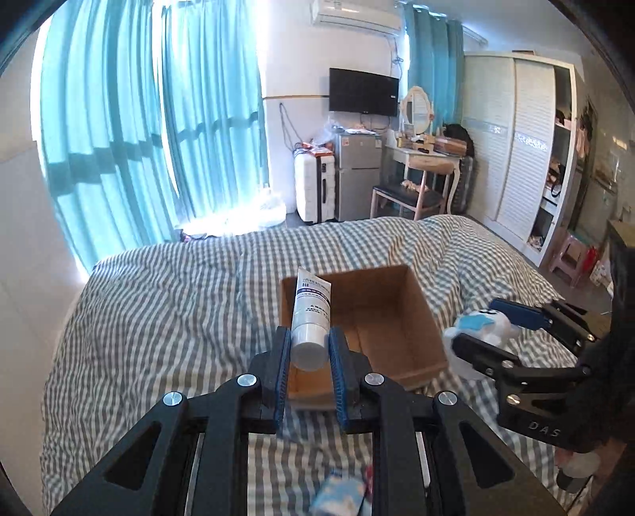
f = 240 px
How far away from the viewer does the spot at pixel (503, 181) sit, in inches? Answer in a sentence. Its depth is about 72.0 inches.
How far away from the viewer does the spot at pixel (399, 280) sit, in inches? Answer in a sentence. Its depth is about 15.9 inches.
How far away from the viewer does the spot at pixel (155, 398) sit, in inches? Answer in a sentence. Its depth is about 10.1 inches.
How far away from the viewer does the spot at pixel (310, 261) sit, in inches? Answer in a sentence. Its depth is about 22.6 inches.
